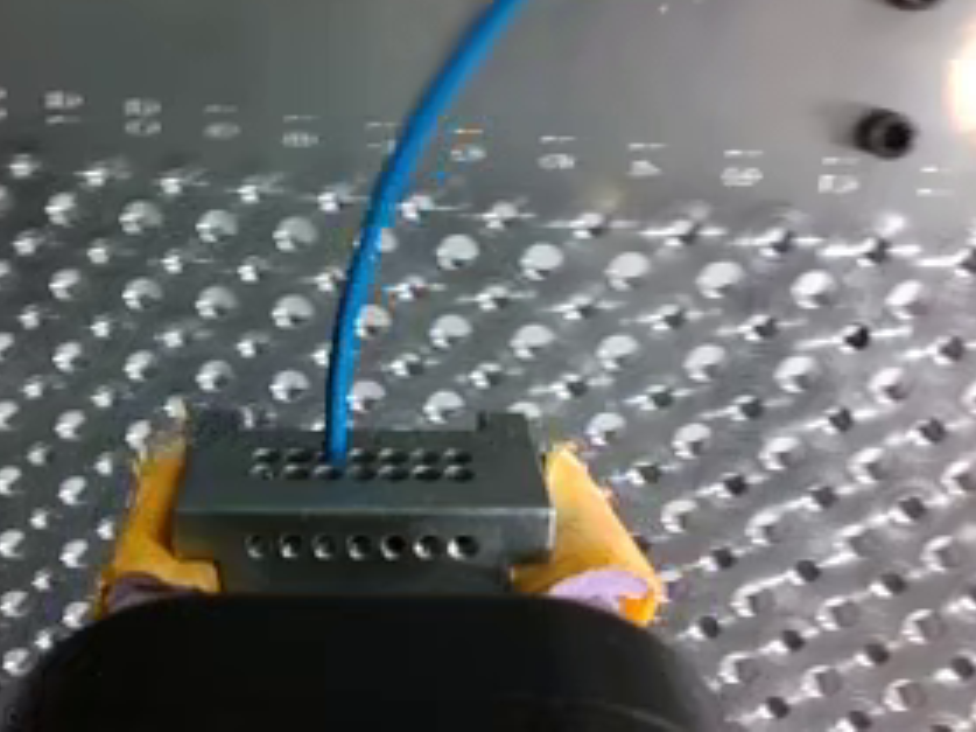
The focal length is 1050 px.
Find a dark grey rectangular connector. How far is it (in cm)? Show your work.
Position in the image: (414, 520)
Opposite edges: (176, 502), (547, 502)
Size in pixels = 547 − 176 = 371 px
True size ≈ 4.0 cm
Distance from the camera = focal length × true size / size in pixels = 1050 × 4.0 / 371 = 11.3 cm
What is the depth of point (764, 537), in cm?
25.9
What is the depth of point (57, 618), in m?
0.310
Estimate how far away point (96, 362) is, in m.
0.281
